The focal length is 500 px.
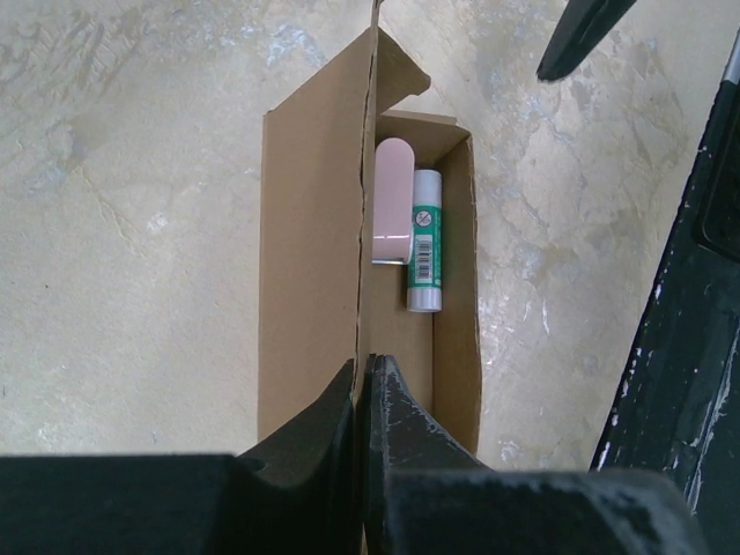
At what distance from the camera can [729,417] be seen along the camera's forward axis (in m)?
0.303

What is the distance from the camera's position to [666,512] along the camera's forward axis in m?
0.032

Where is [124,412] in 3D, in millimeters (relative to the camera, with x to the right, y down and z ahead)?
(-128, 71, 266)

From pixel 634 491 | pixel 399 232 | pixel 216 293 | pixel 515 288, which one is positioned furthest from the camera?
pixel 515 288

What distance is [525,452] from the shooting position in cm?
29.0

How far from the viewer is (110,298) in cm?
27.5

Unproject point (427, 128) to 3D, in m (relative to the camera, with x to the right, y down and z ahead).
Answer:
(0.031, -0.080, 0.266)

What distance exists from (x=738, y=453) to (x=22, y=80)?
484 mm

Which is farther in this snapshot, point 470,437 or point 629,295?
point 629,295

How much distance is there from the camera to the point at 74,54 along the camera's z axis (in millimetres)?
294

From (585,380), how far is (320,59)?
0.261 m

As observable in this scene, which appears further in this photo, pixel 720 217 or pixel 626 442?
pixel 720 217

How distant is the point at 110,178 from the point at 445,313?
20.3 centimetres

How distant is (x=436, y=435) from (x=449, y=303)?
0.627 ft

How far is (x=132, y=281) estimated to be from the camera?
277 mm

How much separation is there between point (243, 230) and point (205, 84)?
0.092 meters

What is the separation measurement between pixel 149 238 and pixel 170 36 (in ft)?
0.408

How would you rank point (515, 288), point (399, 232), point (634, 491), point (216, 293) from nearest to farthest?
point (634, 491) < point (399, 232) < point (216, 293) < point (515, 288)

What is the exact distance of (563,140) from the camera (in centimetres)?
32.8

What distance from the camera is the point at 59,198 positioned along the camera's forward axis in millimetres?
280

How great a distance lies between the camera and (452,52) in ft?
1.073

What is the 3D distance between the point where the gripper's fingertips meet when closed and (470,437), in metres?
0.139

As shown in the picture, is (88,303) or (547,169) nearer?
(88,303)

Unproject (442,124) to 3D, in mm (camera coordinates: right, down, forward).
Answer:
(39, -82, 265)

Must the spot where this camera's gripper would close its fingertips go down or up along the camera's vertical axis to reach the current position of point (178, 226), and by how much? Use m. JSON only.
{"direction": "up", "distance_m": 0.054}

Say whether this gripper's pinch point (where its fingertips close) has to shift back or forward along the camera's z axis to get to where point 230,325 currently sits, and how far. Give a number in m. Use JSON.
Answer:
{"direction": "forward", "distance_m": 0.132}

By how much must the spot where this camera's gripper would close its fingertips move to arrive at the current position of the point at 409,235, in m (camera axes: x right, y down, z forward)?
(0.020, -0.048, 0.112)
